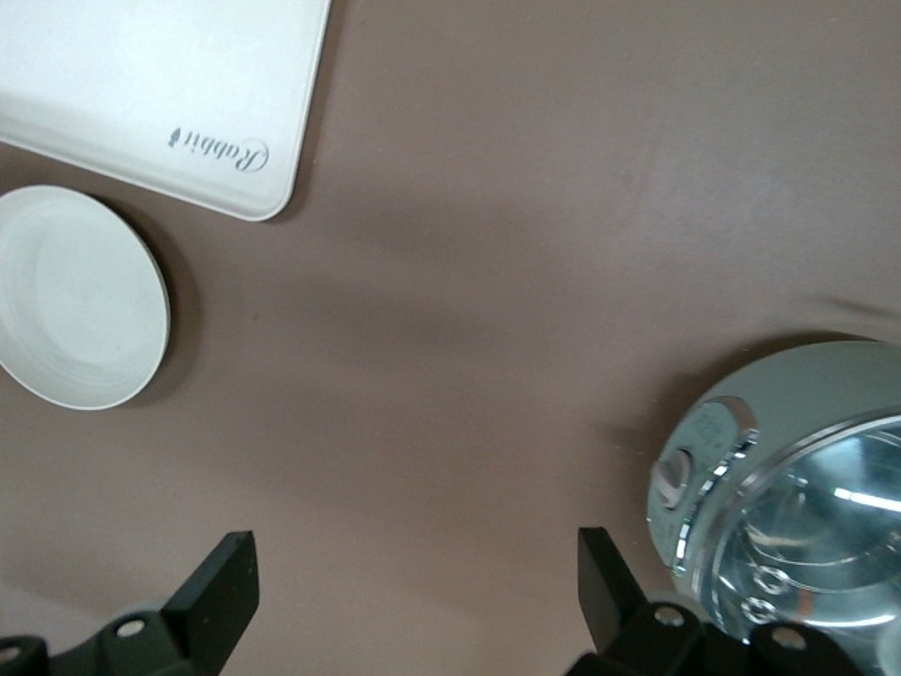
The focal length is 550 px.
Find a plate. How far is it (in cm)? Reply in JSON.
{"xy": [82, 289], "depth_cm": 48.7}
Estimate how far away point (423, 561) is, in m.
0.504
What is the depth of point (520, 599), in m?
0.497
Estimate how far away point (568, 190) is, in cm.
40.1
